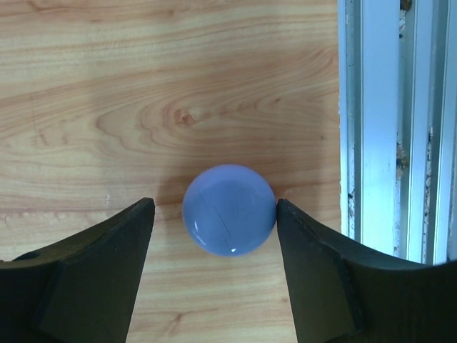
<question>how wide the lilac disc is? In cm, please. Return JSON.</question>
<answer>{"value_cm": 4.8}</answer>
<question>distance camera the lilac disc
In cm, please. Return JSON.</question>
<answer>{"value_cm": 13.8}</answer>
